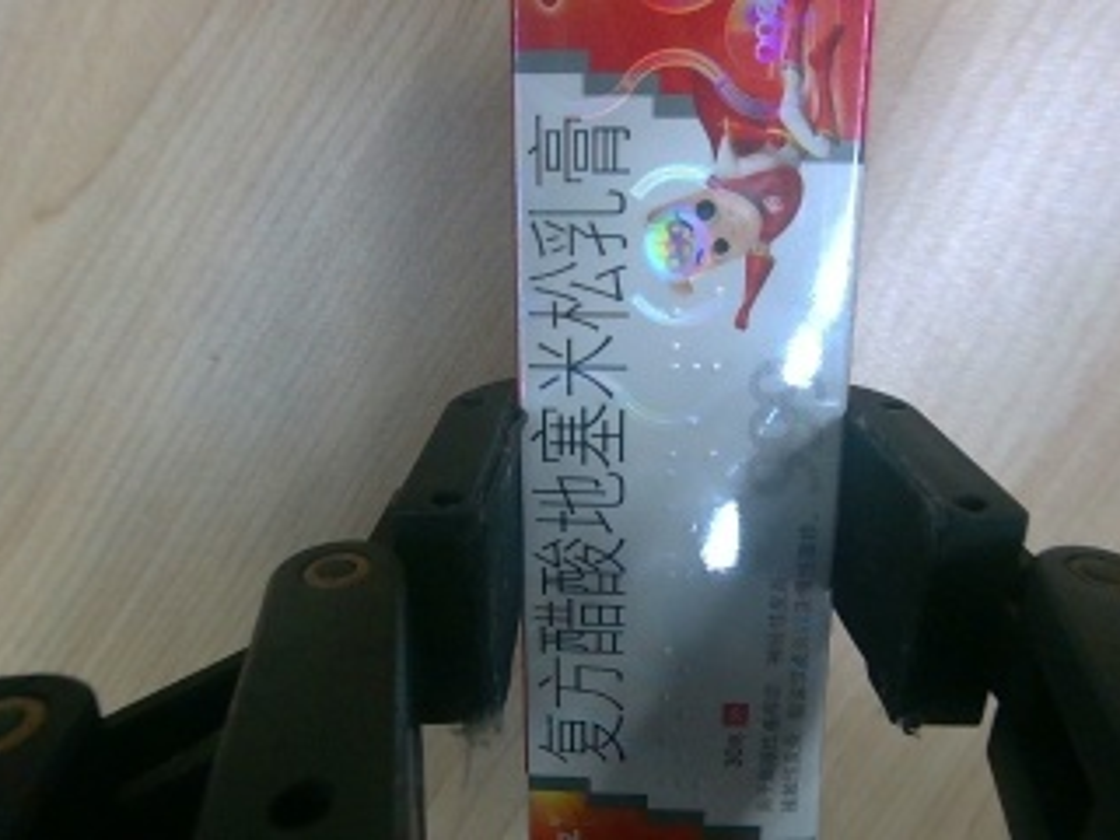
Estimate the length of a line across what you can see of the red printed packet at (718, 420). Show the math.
Actual size: about 3.6 cm
Edges: (530, 420), (838, 420)
Apparent size = 838 - 530 = 308 px
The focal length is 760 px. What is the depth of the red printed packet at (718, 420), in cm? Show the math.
Distance = focal length * actual size / apparent size = 760 * 3.6 / 308 = 8.9 cm
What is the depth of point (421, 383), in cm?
14.6
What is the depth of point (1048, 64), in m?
0.13
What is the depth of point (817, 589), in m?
0.09
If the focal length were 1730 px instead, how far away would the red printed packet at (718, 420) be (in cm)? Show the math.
Distance = focal length * actual size / apparent size = 1730 * 3.6 / 308 = 20.2 cm
